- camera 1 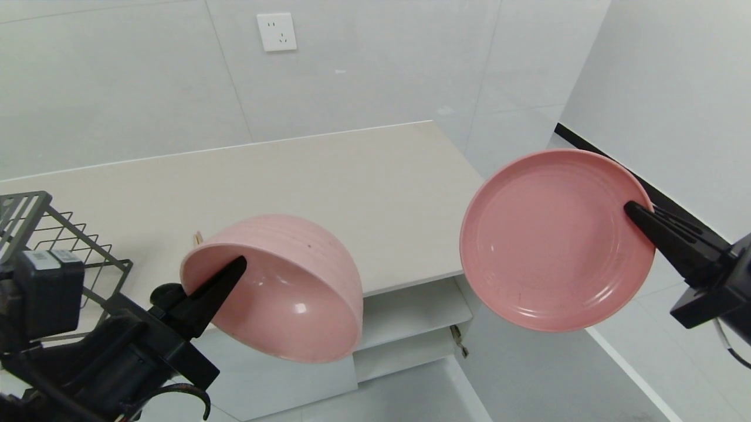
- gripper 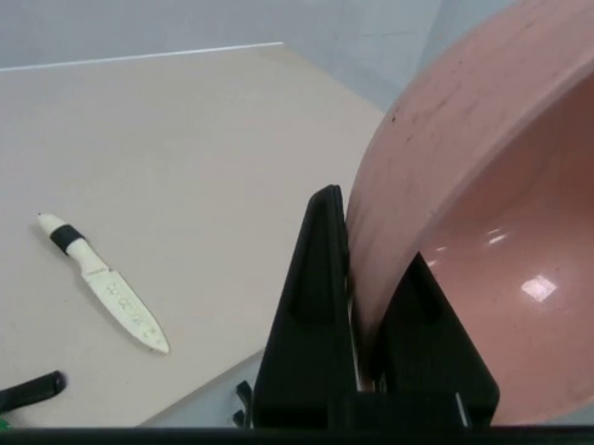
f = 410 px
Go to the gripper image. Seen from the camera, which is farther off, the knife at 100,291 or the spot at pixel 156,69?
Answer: the spot at pixel 156,69
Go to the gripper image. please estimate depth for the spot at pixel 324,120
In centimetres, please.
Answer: 69.2 cm
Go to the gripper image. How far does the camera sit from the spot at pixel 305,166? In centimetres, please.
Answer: 58.0 cm
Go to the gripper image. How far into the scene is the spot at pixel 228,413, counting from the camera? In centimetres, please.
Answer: 31.8 cm
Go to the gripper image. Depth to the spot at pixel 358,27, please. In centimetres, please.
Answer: 96.2 cm
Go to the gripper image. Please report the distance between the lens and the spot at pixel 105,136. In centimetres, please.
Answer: 53.6 cm
